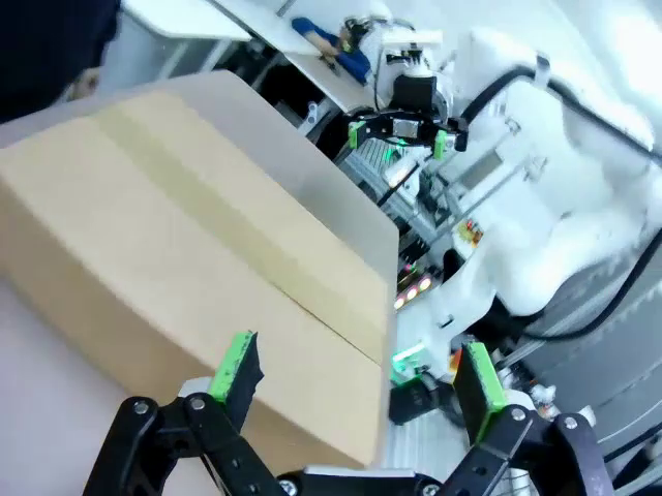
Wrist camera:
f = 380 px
How long would a straight line from the spot at pixel 327,264 to the spot at pixel 512,297 be (centimeters)? Format: JSON
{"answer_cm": 45.1}
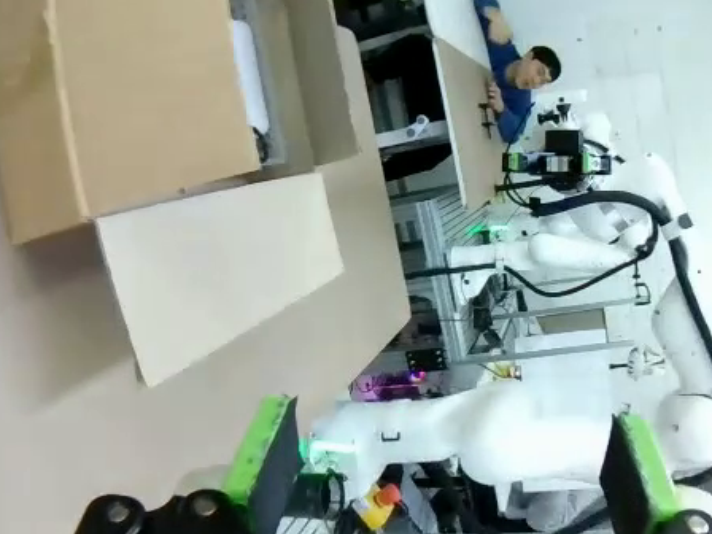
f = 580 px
How long would a straight line from the spot at pixel 377,48 to the spot at pixel 178,337 be (centimeters)? Format: JSON
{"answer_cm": 266.7}
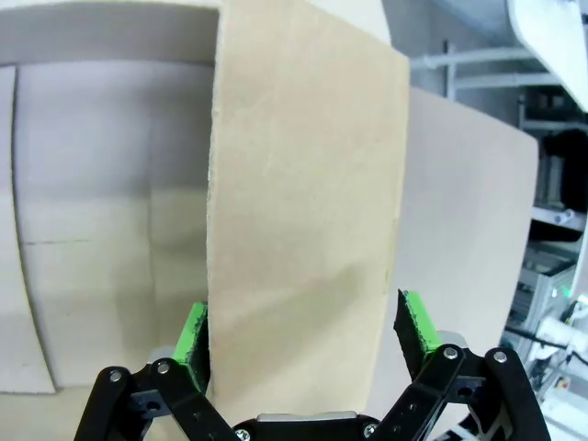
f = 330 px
How long would a straight line from the spot at pixel 351,155 to the spot at pixel 272,31 be (centimeters)? Format: JSON
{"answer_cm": 6.3}
